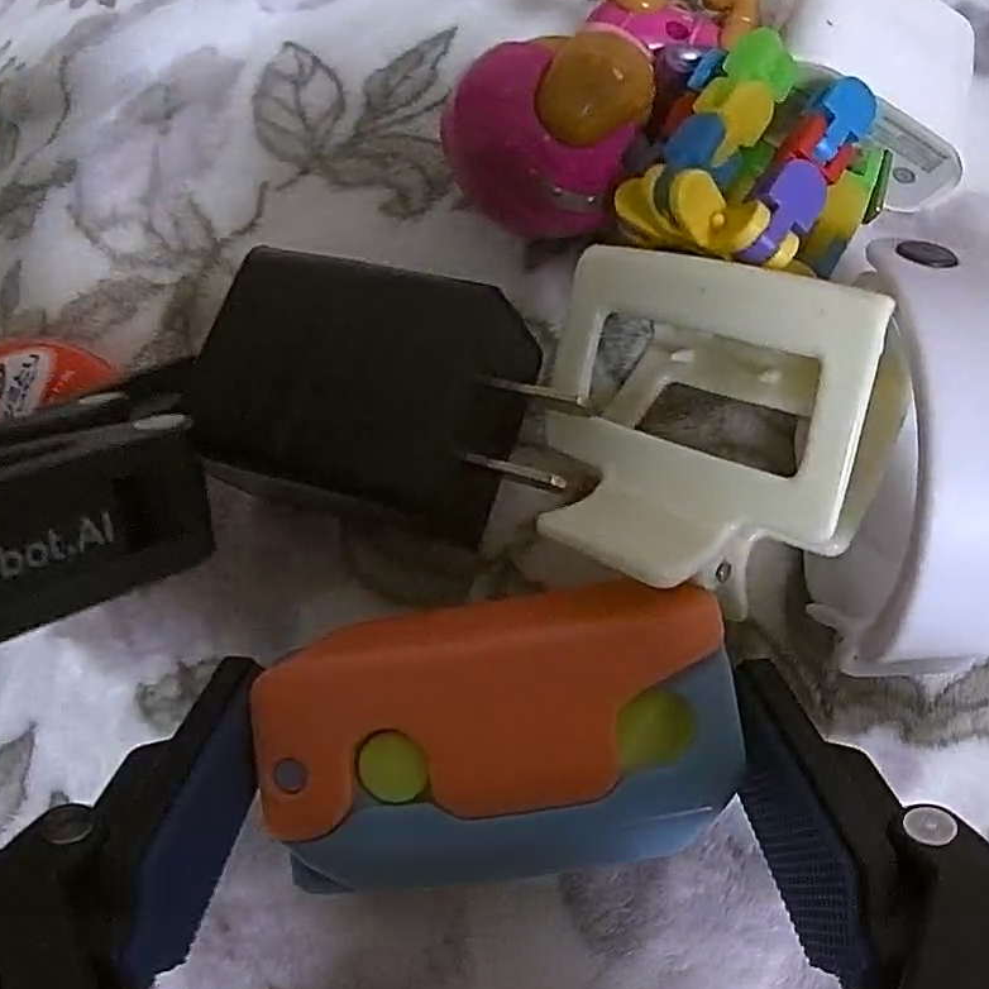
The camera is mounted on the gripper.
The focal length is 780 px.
(1) Give me the range from the camera to the black plug adapter located at (368,386).
Solution: about 4.5 inches
(2) How wide is the black plug adapter located at (368,386) where the fingers would close on it?
Solution: about 1.4 inches
(3) From where this photo was taken, how far away is the pink round toy located at (539,139)?
Solution: about 4.8 inches
